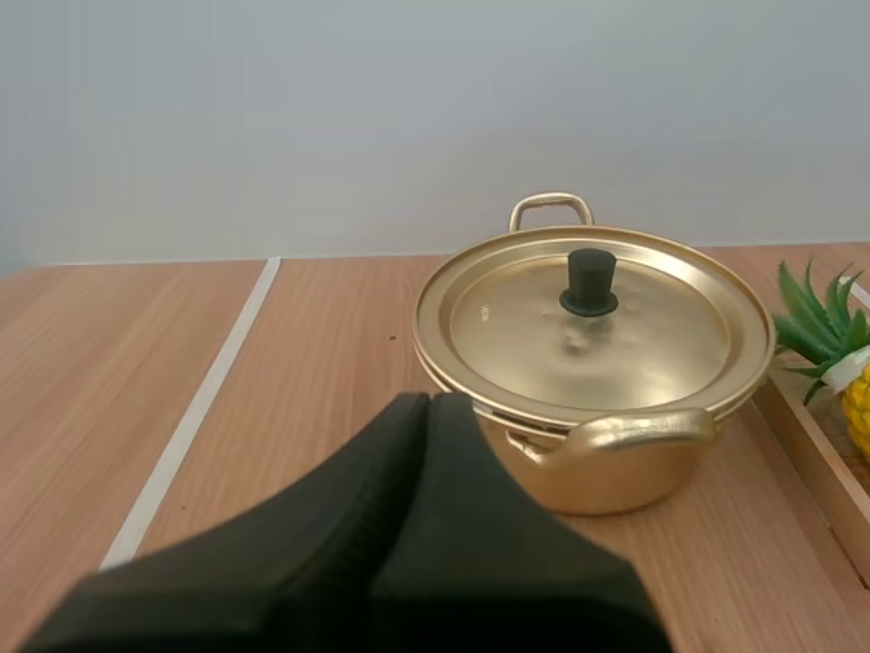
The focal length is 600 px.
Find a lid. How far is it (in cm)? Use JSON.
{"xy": [565, 325], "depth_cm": 27.9}
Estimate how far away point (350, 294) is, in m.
0.451
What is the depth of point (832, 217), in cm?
51.0
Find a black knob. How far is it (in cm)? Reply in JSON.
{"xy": [590, 298], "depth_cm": 28.4}
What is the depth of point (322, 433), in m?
0.325
